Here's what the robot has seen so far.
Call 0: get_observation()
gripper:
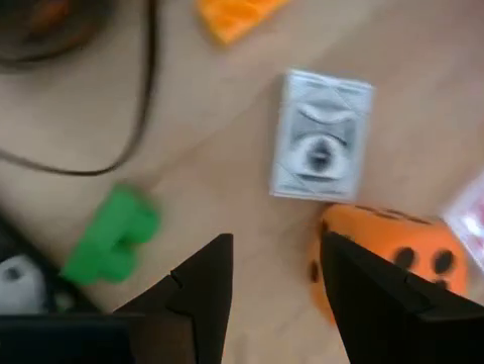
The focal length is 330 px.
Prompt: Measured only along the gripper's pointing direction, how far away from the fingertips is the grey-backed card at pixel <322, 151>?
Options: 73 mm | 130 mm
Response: 130 mm

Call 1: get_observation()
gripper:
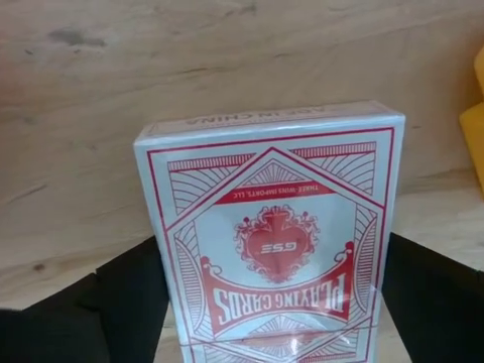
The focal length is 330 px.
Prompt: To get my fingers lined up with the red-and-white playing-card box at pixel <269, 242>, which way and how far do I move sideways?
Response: Left by 3 mm.

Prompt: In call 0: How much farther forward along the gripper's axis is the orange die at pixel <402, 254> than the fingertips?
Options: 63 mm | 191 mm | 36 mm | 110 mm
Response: 63 mm

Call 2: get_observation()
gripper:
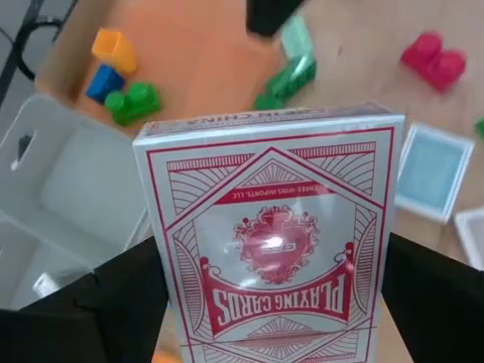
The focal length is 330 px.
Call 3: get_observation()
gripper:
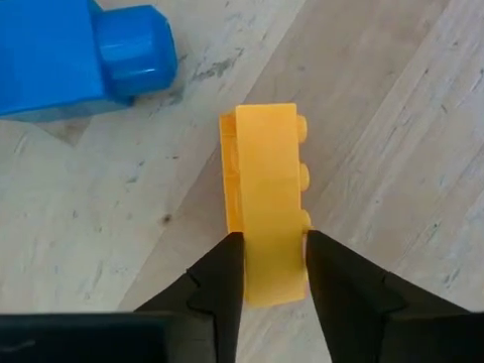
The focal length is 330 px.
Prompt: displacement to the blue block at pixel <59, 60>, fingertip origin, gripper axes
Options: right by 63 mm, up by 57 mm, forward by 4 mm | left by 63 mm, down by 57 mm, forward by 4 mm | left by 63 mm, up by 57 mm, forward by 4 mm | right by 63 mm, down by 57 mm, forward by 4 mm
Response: left by 63 mm, up by 57 mm, forward by 4 mm

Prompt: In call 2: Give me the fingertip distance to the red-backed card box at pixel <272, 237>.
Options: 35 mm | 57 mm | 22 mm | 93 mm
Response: 22 mm

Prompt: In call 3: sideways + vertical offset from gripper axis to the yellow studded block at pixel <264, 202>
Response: Left by 3 mm, up by 15 mm.

